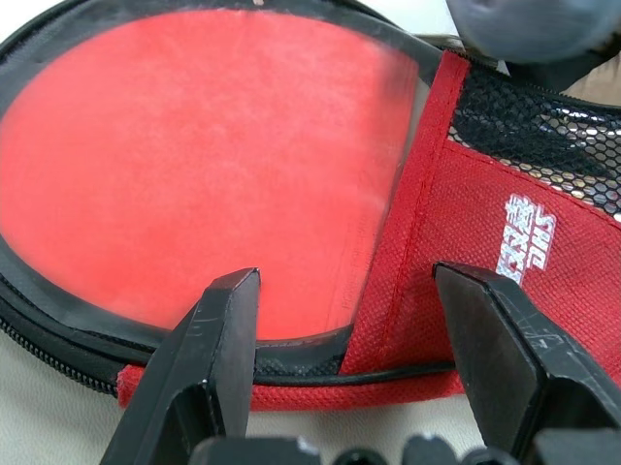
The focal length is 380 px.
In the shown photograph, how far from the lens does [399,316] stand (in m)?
0.10

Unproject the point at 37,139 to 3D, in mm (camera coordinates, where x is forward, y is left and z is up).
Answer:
(130, 94, 33)

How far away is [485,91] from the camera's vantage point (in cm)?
14.7

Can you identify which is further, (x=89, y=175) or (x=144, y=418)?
(x=89, y=175)

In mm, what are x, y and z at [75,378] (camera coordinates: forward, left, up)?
(96, 60, -37)

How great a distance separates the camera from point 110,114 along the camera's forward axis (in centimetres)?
13.9

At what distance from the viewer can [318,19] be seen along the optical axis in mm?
176

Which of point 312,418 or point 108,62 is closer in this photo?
point 312,418

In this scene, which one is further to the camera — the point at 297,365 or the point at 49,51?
the point at 49,51

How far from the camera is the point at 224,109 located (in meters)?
0.14

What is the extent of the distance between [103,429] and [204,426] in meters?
0.06

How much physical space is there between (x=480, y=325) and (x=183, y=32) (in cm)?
16.3

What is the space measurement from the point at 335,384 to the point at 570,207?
0.10m

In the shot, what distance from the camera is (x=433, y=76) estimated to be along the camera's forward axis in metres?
0.16

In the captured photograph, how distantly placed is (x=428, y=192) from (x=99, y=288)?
4.05 inches

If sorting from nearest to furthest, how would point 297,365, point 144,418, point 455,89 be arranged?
1. point 144,418
2. point 297,365
3. point 455,89

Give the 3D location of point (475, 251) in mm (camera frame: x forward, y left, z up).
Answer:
(115, -50, -5)

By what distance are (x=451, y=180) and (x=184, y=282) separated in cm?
9.0

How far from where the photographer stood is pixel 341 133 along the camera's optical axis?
0.470 feet

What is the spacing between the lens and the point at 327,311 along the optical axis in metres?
0.11

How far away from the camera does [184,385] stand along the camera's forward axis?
6.1 centimetres

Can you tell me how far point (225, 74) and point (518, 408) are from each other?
0.15 metres

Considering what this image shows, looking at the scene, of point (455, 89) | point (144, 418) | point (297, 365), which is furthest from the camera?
point (455, 89)
